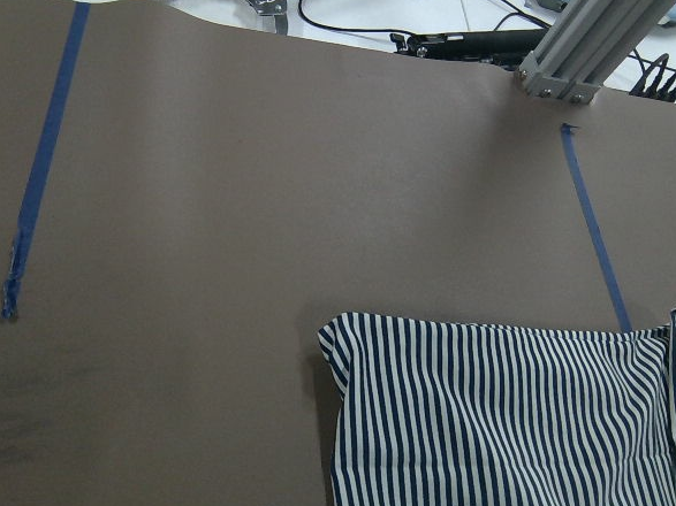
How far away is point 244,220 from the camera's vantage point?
0.35 meters

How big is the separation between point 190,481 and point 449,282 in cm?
20.3

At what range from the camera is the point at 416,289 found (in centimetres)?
35.9

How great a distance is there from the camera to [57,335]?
28.6 centimetres

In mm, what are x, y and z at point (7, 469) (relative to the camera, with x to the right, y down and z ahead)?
(-157, 103, 252)

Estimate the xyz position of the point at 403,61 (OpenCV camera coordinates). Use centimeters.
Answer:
(5.7, -16.6, 46.2)

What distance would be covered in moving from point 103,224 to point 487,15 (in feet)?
1.96

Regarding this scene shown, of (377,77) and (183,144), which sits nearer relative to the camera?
(183,144)

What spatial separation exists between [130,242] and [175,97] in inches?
4.77

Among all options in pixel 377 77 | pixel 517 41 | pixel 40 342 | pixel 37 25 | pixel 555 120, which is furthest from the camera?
pixel 517 41

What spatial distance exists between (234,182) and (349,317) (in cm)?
12.3

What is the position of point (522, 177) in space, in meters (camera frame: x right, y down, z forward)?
(0.148, -0.061, 0.432)

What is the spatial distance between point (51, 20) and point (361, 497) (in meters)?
0.39

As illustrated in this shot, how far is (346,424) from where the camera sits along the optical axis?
298 millimetres

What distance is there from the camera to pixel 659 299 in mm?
409

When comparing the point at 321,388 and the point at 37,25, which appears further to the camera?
the point at 37,25

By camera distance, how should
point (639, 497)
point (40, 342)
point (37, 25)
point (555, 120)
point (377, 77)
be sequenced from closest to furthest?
point (40, 342)
point (639, 497)
point (37, 25)
point (377, 77)
point (555, 120)

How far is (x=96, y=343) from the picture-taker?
0.29 metres

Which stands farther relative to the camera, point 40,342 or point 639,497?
point 639,497

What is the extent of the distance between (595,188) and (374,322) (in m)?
0.25

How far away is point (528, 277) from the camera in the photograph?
38.7cm

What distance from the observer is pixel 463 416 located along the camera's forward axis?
314 millimetres

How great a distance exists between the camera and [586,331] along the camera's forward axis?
1.212 feet
